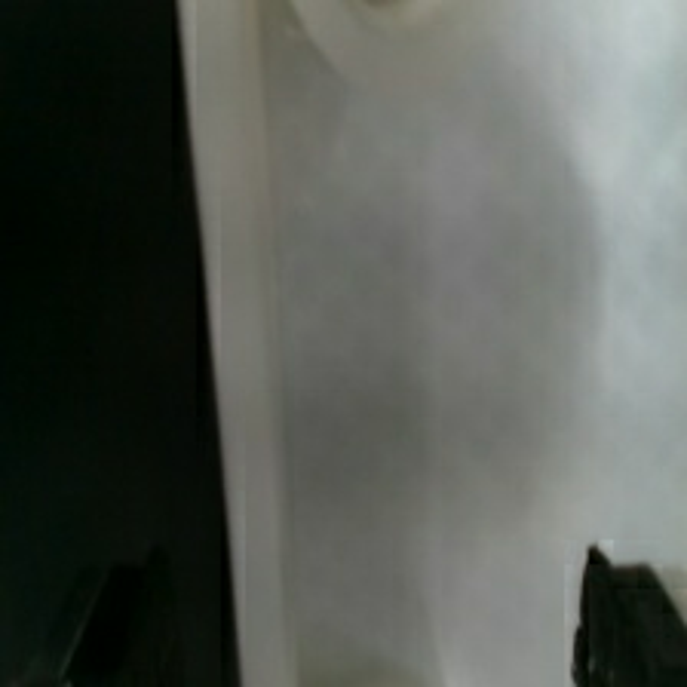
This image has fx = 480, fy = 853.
Seen from the camera, the spot at (360, 271) lies at a depth of 9.3 cm.
The distance between the lens and the spot at (289, 529) is 10.3 cm.
The camera is separated from the spot at (277, 562) by 10.4 cm.
